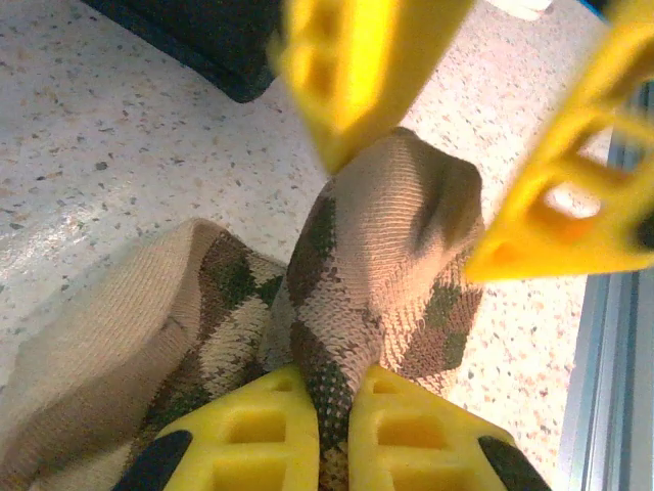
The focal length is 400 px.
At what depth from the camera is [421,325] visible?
9.6 centimetres

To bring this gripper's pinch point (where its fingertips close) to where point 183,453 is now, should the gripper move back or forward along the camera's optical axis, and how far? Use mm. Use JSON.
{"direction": "back", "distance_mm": 35}

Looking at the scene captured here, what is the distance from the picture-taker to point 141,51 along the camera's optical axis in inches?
6.31

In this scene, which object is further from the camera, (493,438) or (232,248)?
(232,248)

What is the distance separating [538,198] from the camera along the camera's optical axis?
72 mm

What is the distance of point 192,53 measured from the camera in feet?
0.54

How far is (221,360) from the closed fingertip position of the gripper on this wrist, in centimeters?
3.0

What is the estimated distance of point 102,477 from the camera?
82mm

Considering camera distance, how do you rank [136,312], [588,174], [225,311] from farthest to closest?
1. [225,311]
2. [136,312]
3. [588,174]

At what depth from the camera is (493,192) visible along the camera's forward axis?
0.21 metres

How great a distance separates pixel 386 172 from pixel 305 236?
2.4cm

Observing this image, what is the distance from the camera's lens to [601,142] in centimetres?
29.4

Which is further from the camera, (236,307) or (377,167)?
(236,307)

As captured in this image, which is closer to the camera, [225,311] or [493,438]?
[493,438]

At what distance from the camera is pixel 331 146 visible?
0.321ft

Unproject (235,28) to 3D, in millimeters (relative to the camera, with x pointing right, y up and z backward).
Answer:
(-34, 82, -149)

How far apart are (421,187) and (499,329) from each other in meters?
0.10

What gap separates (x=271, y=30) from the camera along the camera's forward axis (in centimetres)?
14.8

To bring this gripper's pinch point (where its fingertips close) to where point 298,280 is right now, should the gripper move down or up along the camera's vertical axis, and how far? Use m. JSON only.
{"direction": "up", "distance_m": 0.026}

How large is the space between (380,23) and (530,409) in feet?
0.48

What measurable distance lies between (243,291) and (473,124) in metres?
0.18

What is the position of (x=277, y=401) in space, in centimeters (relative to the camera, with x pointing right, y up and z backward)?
(-0.9, -2.9, -7.3)

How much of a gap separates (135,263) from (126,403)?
0.101 feet

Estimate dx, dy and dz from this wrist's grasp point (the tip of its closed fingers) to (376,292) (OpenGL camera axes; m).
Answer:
(0.009, 0.024, 0.007)

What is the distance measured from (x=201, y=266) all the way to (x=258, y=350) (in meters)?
0.03

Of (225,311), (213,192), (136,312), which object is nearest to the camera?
(136,312)

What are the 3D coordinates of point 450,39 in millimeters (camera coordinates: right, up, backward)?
(33, 56, -107)
